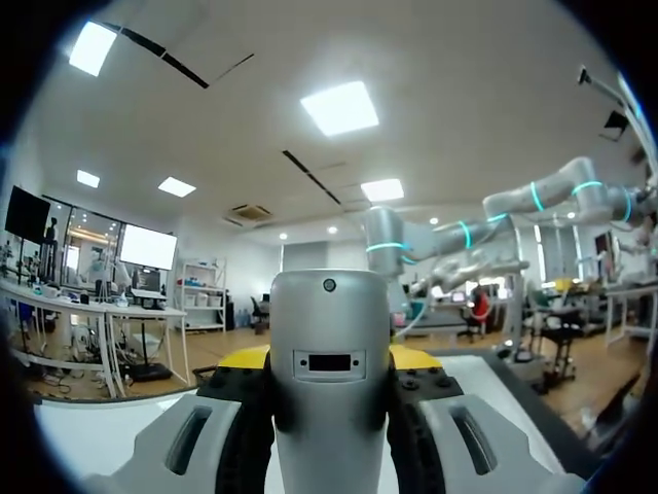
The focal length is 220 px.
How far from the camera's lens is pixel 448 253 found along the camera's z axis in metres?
0.631

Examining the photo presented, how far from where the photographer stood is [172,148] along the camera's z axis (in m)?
1.990

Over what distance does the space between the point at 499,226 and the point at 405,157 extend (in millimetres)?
2253

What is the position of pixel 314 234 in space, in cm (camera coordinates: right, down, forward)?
(-49.6, -50.6, 541.5)

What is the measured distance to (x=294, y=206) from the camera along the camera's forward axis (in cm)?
405.4

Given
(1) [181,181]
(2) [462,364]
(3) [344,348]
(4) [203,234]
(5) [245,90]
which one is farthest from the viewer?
(4) [203,234]

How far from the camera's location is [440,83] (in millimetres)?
1300

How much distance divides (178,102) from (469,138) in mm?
3183

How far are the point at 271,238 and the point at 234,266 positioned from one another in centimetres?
123.9

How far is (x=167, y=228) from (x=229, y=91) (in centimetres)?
433.1

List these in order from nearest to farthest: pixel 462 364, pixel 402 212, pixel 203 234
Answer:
pixel 462 364 < pixel 402 212 < pixel 203 234

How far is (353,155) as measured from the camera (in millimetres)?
2542

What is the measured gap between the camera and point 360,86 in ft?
4.661

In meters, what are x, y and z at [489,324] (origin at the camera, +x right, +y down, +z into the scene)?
(3.398, 1.531, 3.682)

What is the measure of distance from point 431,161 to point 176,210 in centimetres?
497.3

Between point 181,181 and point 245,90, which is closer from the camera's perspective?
point 245,90

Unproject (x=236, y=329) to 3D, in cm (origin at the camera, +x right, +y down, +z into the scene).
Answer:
(-235.7, 183.3, 470.9)

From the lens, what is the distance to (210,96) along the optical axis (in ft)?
4.578

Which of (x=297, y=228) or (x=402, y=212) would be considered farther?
(x=297, y=228)

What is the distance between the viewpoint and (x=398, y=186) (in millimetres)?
3227

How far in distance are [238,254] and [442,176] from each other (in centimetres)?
497.3

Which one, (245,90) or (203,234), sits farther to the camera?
(203,234)

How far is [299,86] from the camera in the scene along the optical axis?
58.40 inches
